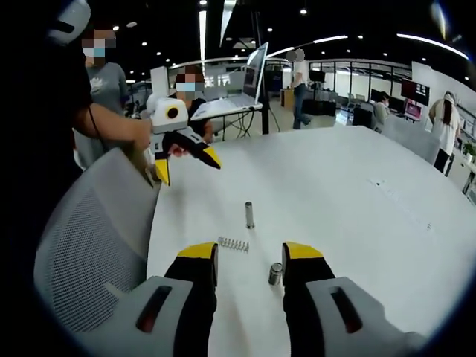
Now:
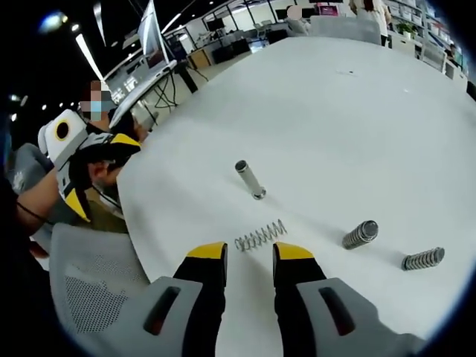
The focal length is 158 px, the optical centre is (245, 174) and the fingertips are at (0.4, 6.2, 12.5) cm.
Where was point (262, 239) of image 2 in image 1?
[233, 246]
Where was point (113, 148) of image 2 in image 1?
[201, 152]
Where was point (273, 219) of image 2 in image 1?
[245, 240]
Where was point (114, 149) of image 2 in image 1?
[201, 152]
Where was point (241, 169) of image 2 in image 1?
[247, 205]
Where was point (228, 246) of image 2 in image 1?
[218, 246]
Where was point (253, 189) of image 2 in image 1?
[248, 221]
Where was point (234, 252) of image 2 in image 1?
[222, 252]
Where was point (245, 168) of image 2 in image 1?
[249, 206]
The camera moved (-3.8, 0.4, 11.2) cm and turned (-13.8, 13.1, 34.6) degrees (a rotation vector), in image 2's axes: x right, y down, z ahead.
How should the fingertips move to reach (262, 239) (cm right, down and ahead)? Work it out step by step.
In image 1: (233, 246)
Lens distortion: too large to triangulate
Depth by eye ≈ 15.0 cm
Right of the camera ≈ 1.7 cm
Down from the camera ≈ 6.7 cm
Offset = (right, down, depth) − fingertips = (1.7, 6.7, 15.0) − (0.4, 6.2, 12.5) = (1.3, 0.5, 2.5) cm
Would closing now pinch that exact spot? no
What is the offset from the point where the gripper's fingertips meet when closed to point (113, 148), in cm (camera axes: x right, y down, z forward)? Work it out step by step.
In image 1: (201, 152)
Lens distortion: too large to triangulate
Depth by eye ≈ 13.9 cm
Right of the camera ≈ -16.0 cm
Down from the camera ≈ -3.1 cm
Offset = (right, down, depth) − fingertips = (-16.0, -3.1, 13.9) − (0.4, 6.2, 12.5) = (-16.4, -9.3, 1.4) cm
Would closing now pinch that exact spot? no
